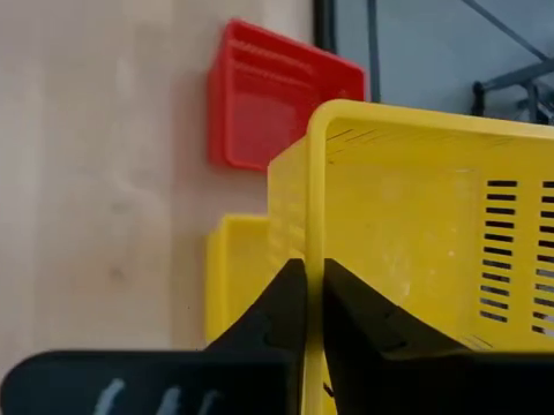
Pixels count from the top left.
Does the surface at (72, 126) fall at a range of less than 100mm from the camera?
Nope.

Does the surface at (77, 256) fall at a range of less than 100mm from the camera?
Nope.

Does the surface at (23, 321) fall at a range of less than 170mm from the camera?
Nope.

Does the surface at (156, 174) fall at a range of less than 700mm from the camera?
Yep.

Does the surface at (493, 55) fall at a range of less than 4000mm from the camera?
Yep.

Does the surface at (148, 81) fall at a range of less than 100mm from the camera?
Nope.

